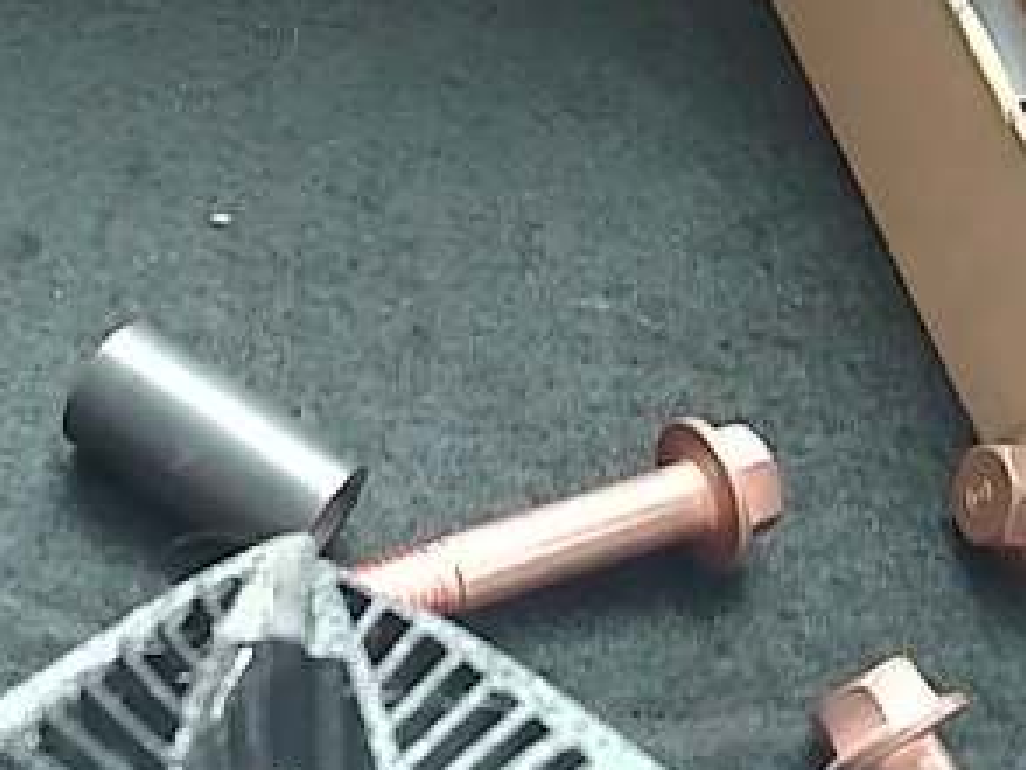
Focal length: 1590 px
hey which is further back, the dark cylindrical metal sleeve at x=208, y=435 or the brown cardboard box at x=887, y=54 brown cardboard box
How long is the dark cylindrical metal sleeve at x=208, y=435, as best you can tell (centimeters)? 3
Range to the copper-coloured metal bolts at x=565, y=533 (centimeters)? 19
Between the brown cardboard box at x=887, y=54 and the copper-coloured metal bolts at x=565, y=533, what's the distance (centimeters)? 10
